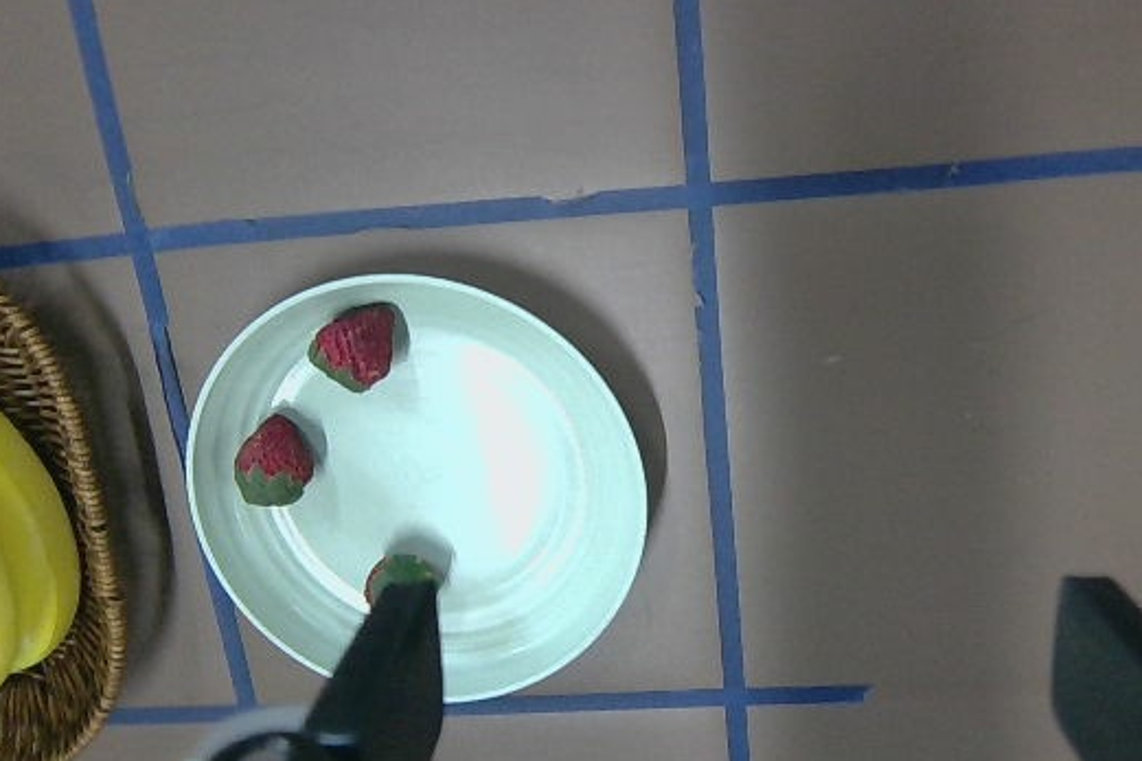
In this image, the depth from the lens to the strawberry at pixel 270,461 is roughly 17 inches.
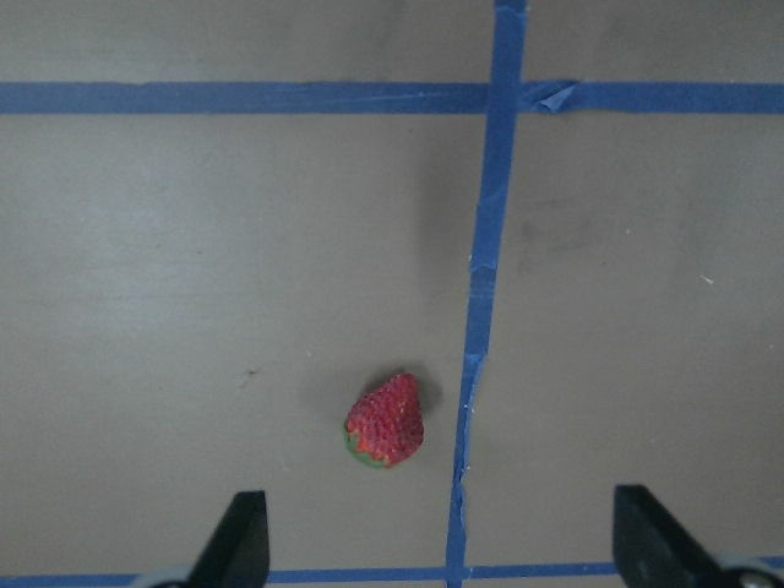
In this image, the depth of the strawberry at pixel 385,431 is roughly 9 inches.
